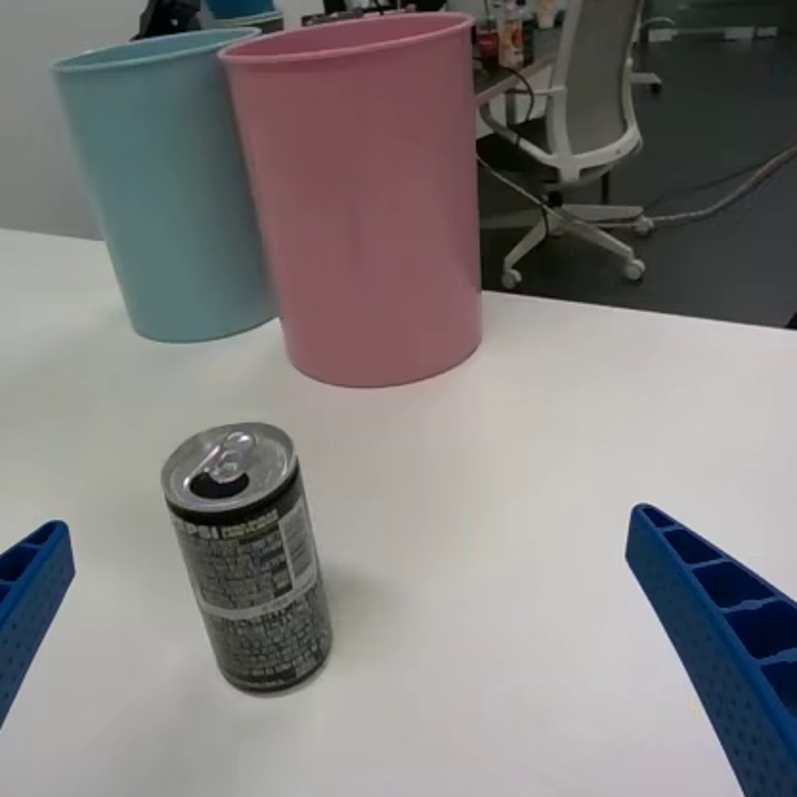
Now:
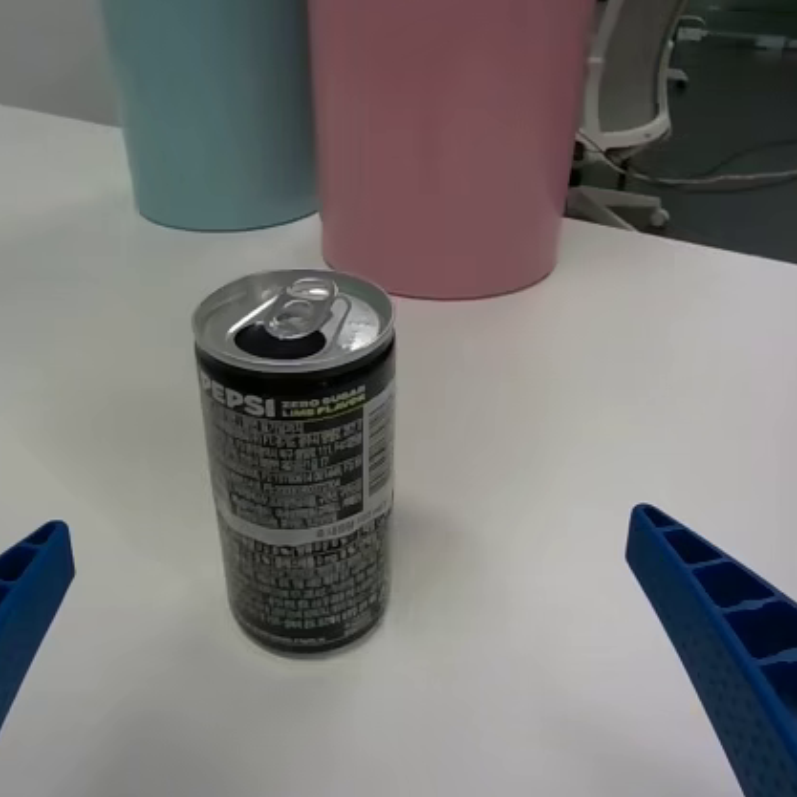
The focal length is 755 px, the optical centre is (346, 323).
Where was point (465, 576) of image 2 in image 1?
[388, 622]
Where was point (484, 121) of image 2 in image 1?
[393, 247]
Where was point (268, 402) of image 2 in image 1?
[213, 529]
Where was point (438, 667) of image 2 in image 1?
[365, 693]
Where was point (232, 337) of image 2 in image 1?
[188, 485]
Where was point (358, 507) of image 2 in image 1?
[288, 587]
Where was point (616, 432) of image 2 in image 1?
[513, 492]
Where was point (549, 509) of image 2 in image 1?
[455, 562]
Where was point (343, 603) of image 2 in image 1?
[291, 653]
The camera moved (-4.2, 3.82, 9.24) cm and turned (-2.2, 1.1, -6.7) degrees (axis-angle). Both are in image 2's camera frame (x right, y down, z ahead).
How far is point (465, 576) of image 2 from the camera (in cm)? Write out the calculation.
In image 1: (388, 622)
Lens distortion: small
With the camera's turn undone = (388, 622) rotated by (2.2, -1.1, 6.7) degrees = (340, 591)
Disparity in x = 340 - 465 = -125 px
Pixels from centre = 340 - 346 = -6 px
Depth = (focal length · move right - pixels from centre · move ahead) / disparity = (755 · (-4.2) - (-6) · 9.24) / (-125) = (-3171 - (-55.44)) / (-125) = -3115.56 / (-125) = 24.9 cm
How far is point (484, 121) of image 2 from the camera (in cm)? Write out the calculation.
In image 1: (393, 247)
Lens distortion: small
With the camera's turn undone = (393, 247) rotated by (2.2, -1.1, 6.7) degrees = (389, 223)
Disparity in y = 223 - 121 = 102 px
Pixels from centre = 223 - 323 = -100 px
Depth = (focal length · move down - pixels from centre · move ahead) / disparity = (755 · 3.82 - (-100) · 9.24) / 102 = (2884.1 - (-924)) / 102 = 3808.1 / 102 = 37.3 cm
